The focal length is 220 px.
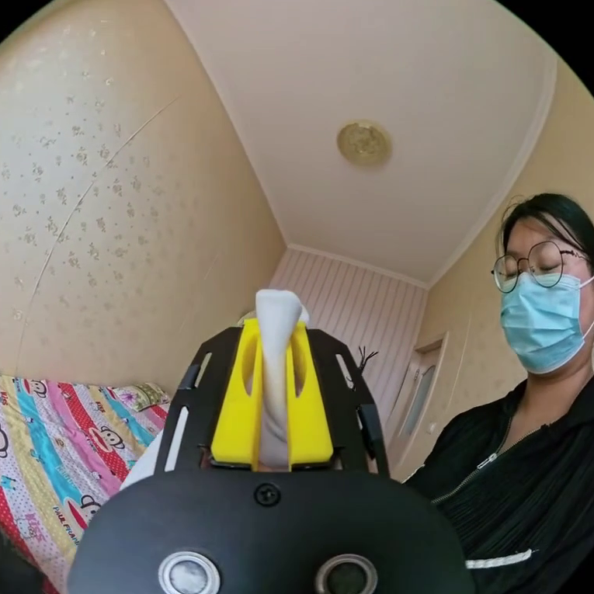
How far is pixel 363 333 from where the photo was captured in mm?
3060

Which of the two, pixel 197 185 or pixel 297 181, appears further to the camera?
pixel 297 181

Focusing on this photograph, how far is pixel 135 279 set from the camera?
4.849 feet

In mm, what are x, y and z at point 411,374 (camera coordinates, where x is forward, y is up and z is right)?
(2605, -1000, 1576)

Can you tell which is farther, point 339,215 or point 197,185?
point 339,215

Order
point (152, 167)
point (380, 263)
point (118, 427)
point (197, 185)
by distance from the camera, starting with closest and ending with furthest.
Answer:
point (118, 427) → point (152, 167) → point (197, 185) → point (380, 263)

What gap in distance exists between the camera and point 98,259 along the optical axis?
114.6cm

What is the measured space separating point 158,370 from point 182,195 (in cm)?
172.1

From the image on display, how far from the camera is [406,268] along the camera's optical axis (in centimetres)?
308.1

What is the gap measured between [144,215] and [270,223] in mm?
2005

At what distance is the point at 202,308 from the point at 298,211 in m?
1.826

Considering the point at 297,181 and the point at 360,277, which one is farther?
the point at 360,277

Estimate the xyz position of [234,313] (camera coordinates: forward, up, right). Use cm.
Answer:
(289.1, -21.3, -86.0)

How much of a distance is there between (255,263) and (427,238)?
7.616ft

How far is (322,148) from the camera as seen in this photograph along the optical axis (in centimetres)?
192.4

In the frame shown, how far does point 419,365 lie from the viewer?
2582 mm

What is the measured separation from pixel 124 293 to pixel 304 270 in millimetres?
2693

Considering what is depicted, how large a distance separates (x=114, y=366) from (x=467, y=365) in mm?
2962

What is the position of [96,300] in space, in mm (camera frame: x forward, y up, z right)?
(1185, 27, -1467)

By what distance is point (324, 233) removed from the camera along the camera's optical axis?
10.404 feet

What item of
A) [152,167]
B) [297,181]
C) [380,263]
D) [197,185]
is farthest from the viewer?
[380,263]

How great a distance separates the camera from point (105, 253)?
1188mm

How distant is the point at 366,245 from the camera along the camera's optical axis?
305.8 cm
